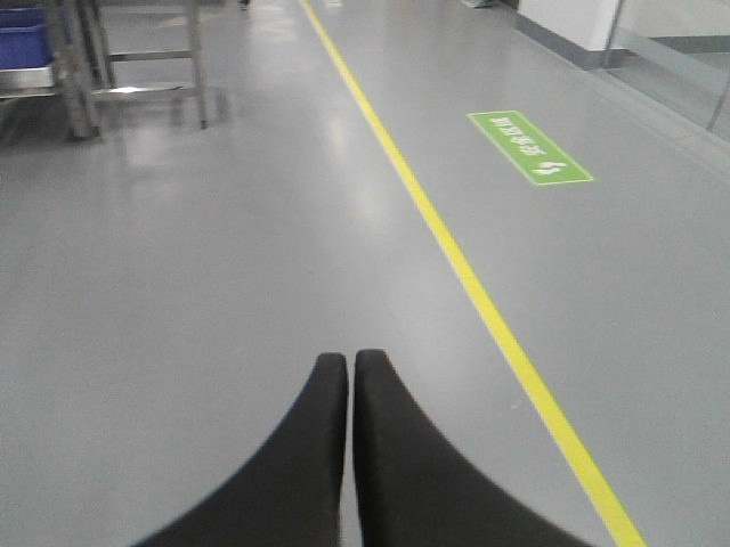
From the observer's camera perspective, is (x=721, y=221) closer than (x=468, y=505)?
No

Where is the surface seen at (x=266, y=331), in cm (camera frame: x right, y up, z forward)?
(-22.8, -22.3, 151.7)

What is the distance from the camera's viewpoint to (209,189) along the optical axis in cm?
213.1

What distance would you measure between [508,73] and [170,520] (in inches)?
118.82

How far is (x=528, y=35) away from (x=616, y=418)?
3323 millimetres

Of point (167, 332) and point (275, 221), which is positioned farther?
point (275, 221)

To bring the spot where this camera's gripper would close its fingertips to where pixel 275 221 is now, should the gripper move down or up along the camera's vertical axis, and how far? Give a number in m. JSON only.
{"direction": "up", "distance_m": 0.124}

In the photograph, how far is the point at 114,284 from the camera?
1669 mm

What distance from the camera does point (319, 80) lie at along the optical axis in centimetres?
315.5

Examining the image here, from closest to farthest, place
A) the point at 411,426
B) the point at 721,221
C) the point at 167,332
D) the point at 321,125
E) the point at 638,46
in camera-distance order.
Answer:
the point at 411,426, the point at 167,332, the point at 721,221, the point at 321,125, the point at 638,46

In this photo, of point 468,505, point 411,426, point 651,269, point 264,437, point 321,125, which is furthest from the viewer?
point 321,125

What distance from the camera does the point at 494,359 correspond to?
1.448 m

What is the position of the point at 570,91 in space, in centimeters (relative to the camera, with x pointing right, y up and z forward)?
(121.0, 86.3, 310.9)

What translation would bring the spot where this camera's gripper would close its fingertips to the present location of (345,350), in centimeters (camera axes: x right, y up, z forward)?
(-1.5, -23.6, 134.1)

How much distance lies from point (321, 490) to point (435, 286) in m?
1.641

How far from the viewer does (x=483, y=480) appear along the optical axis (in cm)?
7.1

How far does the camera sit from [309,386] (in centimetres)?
9.7

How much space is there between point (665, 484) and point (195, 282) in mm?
1287

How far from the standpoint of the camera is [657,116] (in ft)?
9.391

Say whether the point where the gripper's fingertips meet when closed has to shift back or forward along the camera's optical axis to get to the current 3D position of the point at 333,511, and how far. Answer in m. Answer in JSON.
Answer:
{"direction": "back", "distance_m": 0.055}

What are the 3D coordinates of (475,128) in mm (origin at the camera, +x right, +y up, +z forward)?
(590, 572, 2676)

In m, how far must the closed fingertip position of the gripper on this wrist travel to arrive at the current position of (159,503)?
1.166

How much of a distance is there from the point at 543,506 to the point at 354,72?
105.17 inches

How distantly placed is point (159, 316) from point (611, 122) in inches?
91.34

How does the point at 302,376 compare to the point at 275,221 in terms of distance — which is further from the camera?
the point at 275,221

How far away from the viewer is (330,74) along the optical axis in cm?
325.1

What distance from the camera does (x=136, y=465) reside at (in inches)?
46.61
